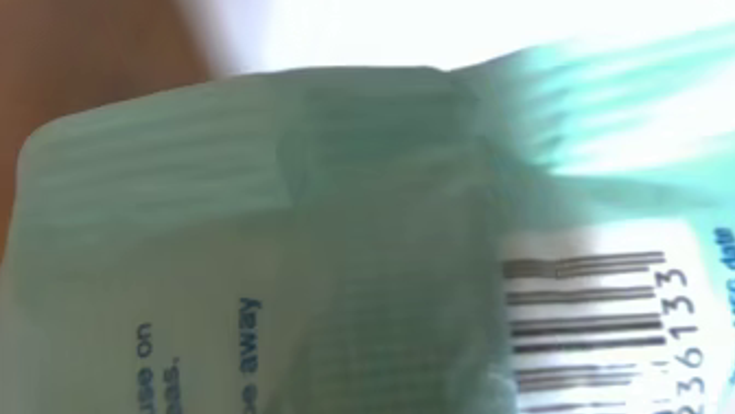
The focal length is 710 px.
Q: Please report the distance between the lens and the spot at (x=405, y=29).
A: 474 mm
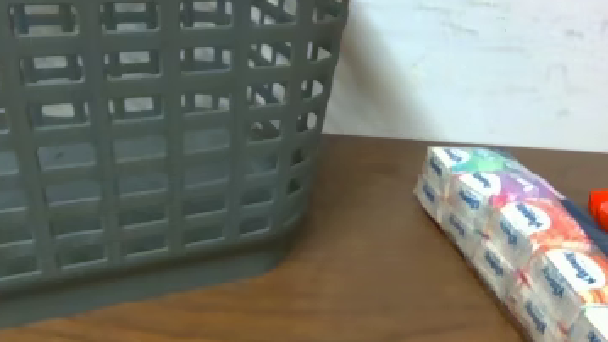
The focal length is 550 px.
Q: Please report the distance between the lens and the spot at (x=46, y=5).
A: 233 mm
